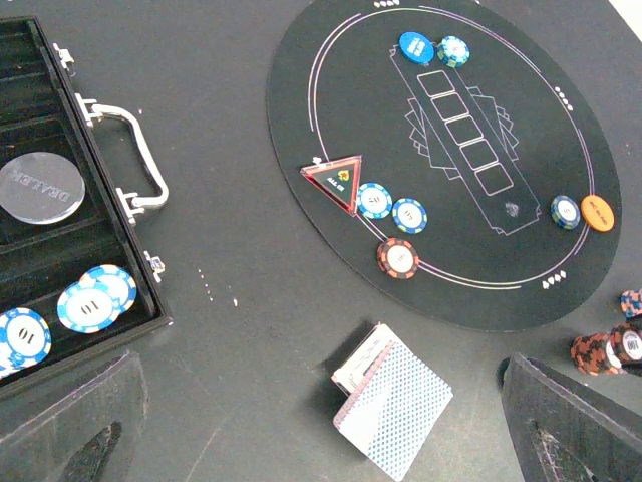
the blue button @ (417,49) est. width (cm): 4.8
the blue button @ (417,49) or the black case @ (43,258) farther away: blue button
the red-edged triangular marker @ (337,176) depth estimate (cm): 40.5
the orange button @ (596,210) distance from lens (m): 0.498
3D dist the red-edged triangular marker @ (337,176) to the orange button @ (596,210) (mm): 349
